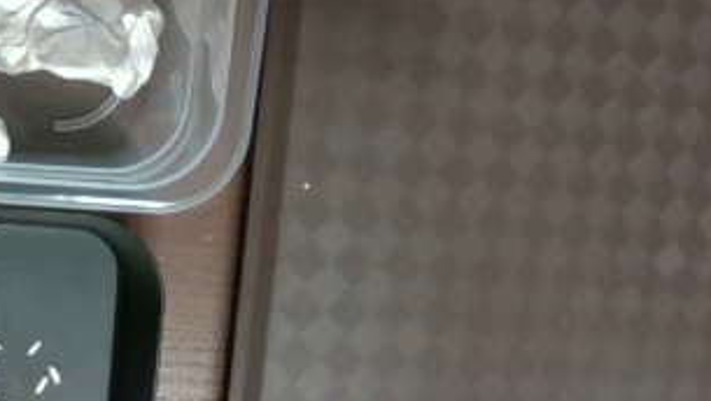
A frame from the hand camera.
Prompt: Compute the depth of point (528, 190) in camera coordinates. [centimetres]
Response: 30cm.

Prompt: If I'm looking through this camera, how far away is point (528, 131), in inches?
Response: 12in.

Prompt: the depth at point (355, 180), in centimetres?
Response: 27cm.

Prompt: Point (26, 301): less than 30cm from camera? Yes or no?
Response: Yes.

